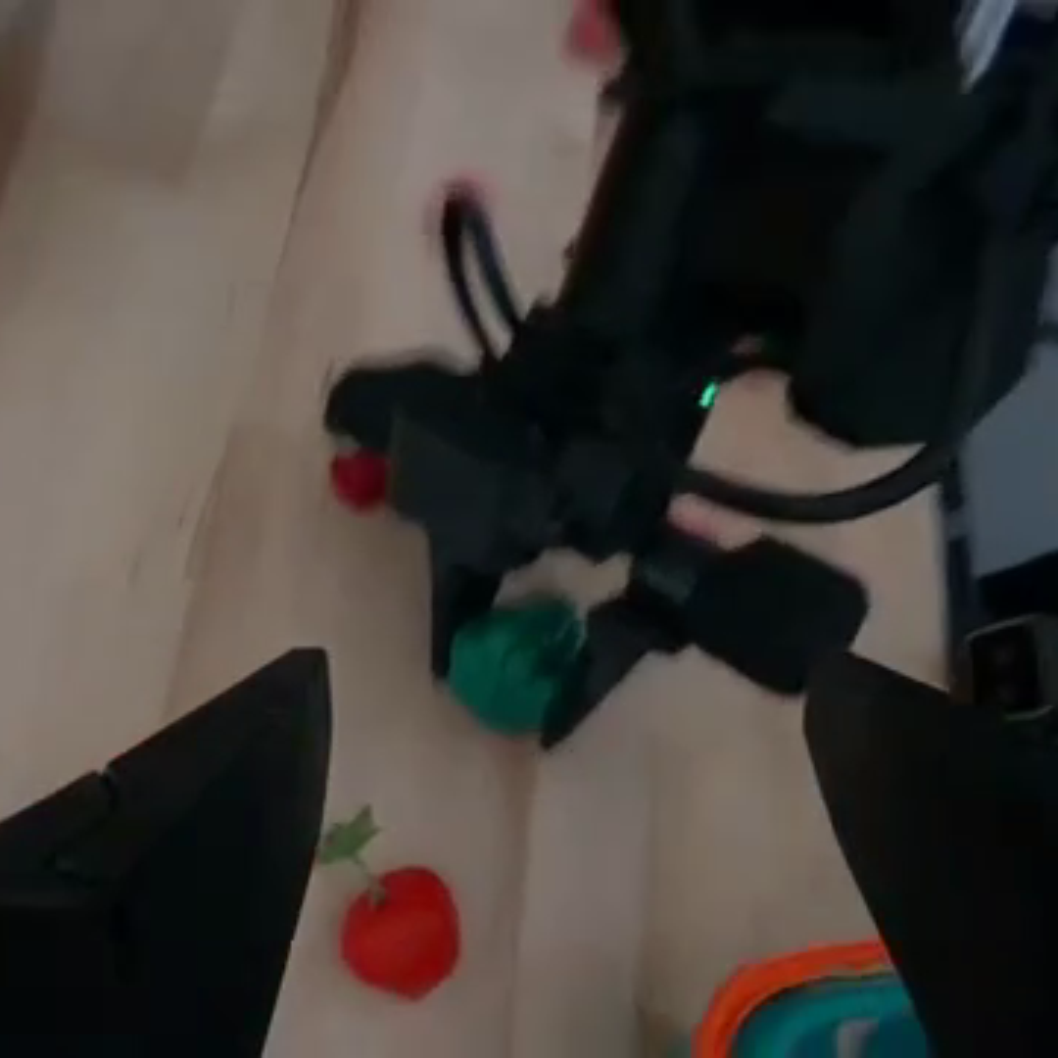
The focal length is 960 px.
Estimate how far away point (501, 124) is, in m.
0.495
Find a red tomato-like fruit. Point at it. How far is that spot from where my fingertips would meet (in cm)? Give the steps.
Where the fingertips would meet: at (573, 704), depth ≈ 11.0 cm
Red tomato-like fruit: at (398, 927), depth ≈ 30.1 cm
Ahead = object depth − fingertip depth = 30.1 − 11.0 = 19.1 cm
Right of the fingertips ≈ -3.8 cm
Down from the fingertips ≈ 10.4 cm
Total distance = √(ahead² + right² + down²) = √(19.1² + (-3.8)² + 10.4²) = 22.1 cm
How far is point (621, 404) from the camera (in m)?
0.262
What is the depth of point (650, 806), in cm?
37.1
